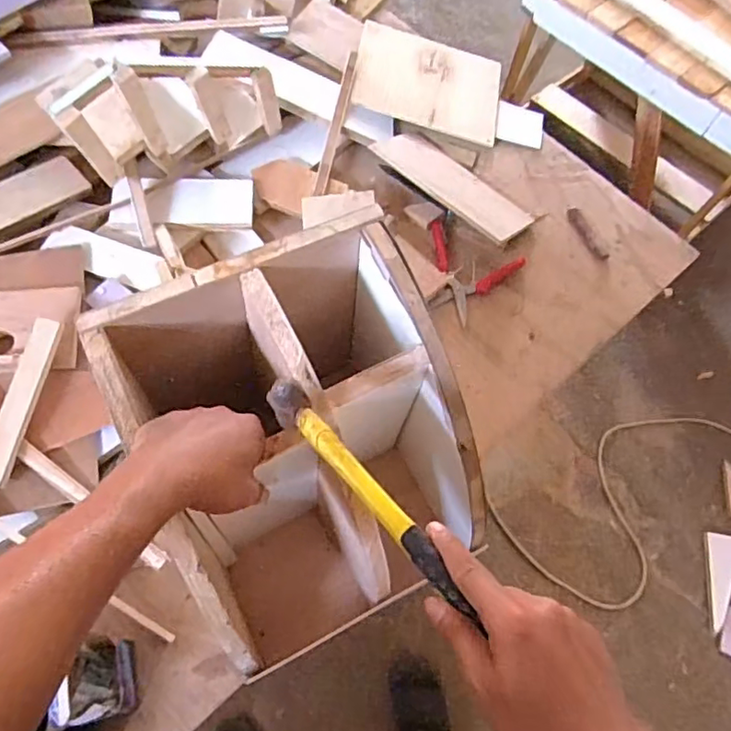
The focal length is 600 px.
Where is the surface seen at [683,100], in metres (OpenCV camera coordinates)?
(0.765, -0.637, 1.439)

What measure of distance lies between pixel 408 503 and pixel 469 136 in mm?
651

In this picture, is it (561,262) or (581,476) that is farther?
(581,476)

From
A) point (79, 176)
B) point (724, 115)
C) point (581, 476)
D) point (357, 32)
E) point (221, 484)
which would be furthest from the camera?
point (581, 476)

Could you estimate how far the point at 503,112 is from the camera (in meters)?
1.085

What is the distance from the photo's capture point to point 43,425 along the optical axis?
70.5cm

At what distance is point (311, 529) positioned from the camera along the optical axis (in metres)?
0.714

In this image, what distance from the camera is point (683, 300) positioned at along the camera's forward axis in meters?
1.812

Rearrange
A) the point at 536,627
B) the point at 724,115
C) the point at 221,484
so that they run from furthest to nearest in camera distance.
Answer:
the point at 724,115
the point at 221,484
the point at 536,627

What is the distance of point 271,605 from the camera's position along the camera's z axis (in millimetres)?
690

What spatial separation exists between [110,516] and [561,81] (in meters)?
2.283

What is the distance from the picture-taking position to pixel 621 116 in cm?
201.1

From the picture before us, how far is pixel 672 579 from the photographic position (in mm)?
1512

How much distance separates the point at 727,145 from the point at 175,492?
154.3 cm

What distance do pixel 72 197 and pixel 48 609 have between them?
2.366 ft

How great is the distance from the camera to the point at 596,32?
4.878ft

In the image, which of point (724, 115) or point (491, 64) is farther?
point (724, 115)

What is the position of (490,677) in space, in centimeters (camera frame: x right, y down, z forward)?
(7.4, 18.4, 35.3)

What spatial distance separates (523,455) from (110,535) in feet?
4.600

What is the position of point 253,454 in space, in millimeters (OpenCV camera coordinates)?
(-90, 72, 481)

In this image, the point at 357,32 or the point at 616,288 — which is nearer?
the point at 616,288

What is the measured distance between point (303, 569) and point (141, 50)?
85.8 cm

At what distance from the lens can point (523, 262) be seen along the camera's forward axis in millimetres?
931
